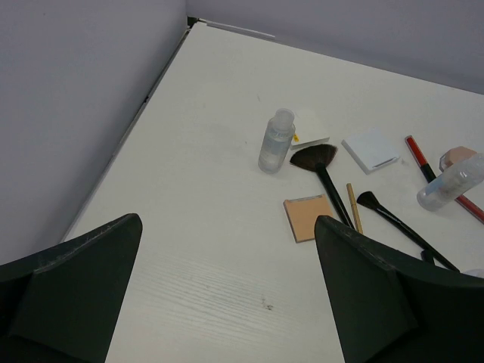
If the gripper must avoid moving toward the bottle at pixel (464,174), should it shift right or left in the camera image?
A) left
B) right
A) left

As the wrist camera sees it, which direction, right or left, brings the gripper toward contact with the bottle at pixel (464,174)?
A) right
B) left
A) right

